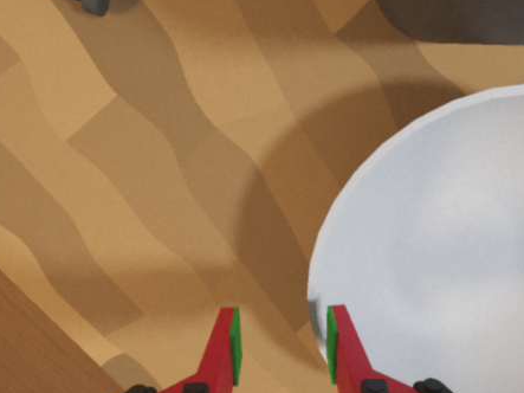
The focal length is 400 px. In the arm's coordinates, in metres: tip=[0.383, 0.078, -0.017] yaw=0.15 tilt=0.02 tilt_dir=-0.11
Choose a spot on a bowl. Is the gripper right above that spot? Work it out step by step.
Bowl: pixel (506, 246)
Where the gripper would land: (280, 279)
Offset right in the picture ≈ 0.107 m
Offset up in the picture ≈ 0.015 m
Picture right, in the arm's axes = (cos(yaw), sin(yaw)) = (cos(0.15), sin(0.15)) = (0.989, 0.149)
Picture up, in the arm's axes = (-sin(yaw), cos(yaw)) = (-0.149, 0.989)
Move = offset right × picture right + offset up × picture up = 0.107 × (0.989, 0.149) + 0.015 × (-0.149, 0.989) = (0.104, 0.031) m
Target = tip + move = (0.383, 0.078) + (0.104, 0.031) = (0.487, 0.109) m
Distance to move = √(0.104² + 0.031²) = 0.109 m
Lined up (within 0.02 m)? 0.109 ≥ 0.02, so no
